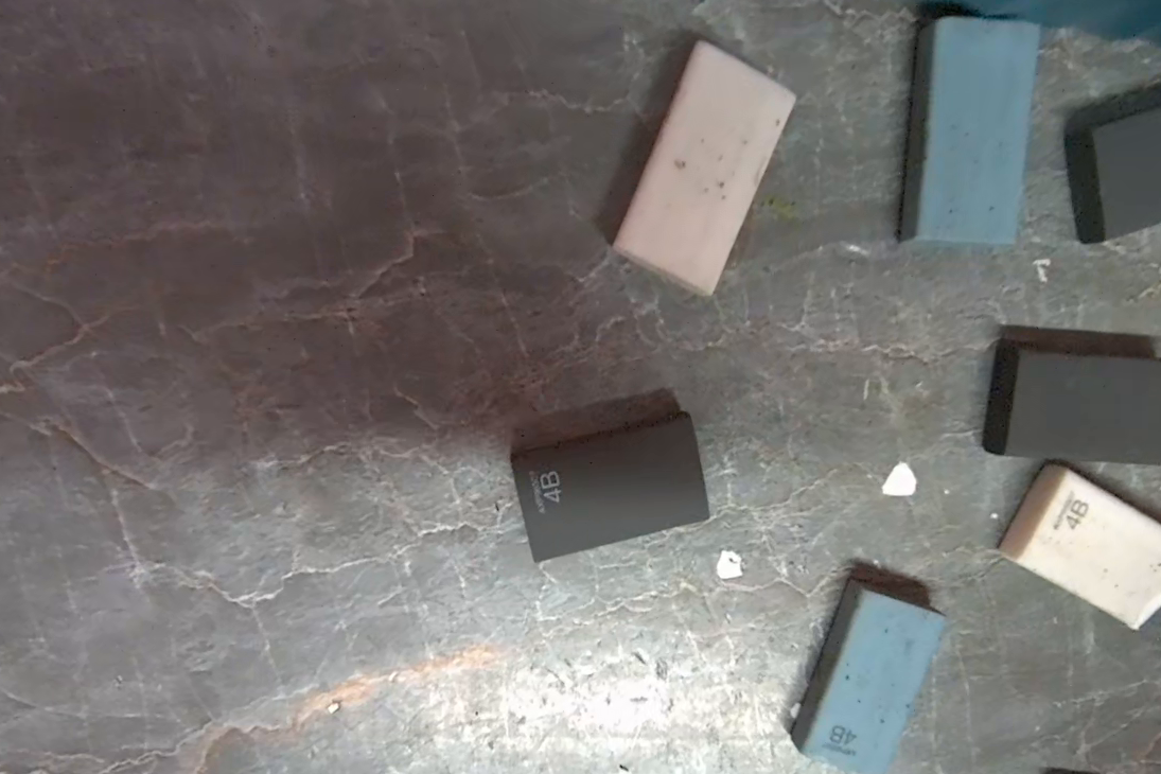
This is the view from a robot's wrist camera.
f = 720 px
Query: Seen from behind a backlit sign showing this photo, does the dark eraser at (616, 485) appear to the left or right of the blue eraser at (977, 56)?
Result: Right
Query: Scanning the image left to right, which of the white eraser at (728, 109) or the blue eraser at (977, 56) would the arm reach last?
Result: The blue eraser
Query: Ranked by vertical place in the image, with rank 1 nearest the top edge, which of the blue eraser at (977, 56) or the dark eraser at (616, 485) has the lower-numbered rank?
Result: The blue eraser
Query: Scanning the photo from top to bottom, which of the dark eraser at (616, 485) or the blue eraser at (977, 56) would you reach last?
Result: The dark eraser
